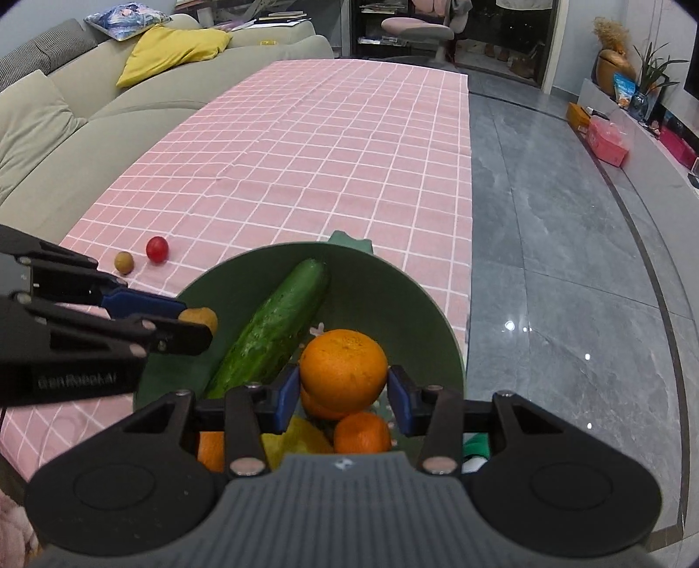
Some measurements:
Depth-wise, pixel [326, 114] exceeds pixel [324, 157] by 0.095m.
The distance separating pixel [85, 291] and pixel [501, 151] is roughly 1.550m.
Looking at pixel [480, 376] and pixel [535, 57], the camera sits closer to pixel [480, 376].
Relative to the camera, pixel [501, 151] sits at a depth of 1.262m.
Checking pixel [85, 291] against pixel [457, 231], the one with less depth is pixel [85, 291].
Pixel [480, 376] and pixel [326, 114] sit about 0.636m from each other.
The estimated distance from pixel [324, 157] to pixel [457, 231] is 0.224m.
